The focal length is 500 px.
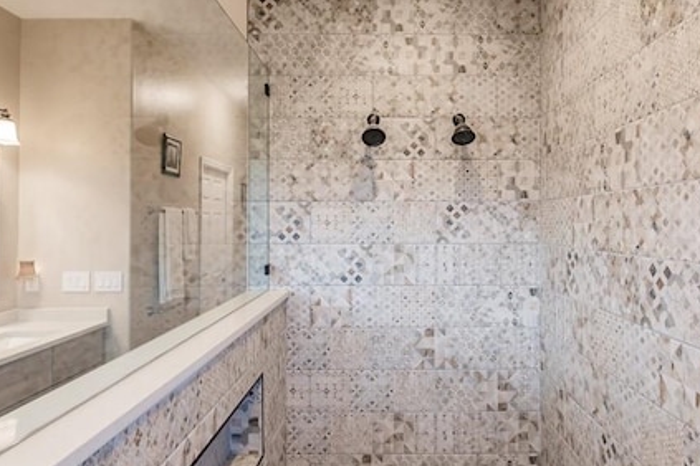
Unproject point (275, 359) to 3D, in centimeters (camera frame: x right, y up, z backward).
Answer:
(-33, -58, -233)

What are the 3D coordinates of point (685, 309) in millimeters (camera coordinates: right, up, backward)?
(842, -193, -1171)

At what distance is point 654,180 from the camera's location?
1.32 meters

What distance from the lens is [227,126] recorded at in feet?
7.25

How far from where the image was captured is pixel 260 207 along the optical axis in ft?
8.33

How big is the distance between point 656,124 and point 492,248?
1196mm

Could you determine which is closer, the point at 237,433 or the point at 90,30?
the point at 90,30

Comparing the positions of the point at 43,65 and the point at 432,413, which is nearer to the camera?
the point at 43,65

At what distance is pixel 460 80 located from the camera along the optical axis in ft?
8.07

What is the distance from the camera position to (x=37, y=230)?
1098mm

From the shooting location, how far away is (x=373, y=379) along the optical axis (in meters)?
2.49

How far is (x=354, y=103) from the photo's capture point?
2.51m

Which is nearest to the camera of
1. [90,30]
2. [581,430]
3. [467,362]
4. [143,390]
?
[143,390]

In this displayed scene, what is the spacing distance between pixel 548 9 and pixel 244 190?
1.65m

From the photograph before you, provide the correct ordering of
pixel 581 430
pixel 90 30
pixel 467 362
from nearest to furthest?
pixel 90 30
pixel 581 430
pixel 467 362

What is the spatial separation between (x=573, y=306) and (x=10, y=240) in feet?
5.99

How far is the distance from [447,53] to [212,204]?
4.40 ft

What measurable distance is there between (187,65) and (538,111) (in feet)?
5.24

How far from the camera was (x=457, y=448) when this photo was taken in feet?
7.98

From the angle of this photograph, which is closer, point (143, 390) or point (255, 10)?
point (143, 390)

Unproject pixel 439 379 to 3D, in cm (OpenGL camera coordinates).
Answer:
(45, -73, -246)

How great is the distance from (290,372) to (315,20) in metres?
1.75

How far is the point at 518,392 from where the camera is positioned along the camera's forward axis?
7.91ft
